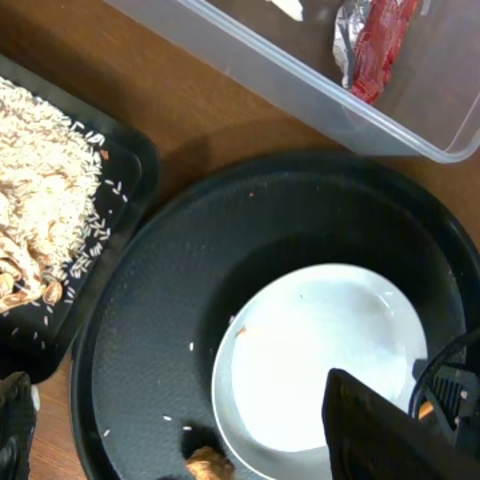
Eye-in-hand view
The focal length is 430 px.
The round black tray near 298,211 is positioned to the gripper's right.
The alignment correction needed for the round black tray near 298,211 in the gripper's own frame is 0.09 m to the right and 0.06 m down.
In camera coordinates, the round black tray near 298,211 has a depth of 0.35 m.
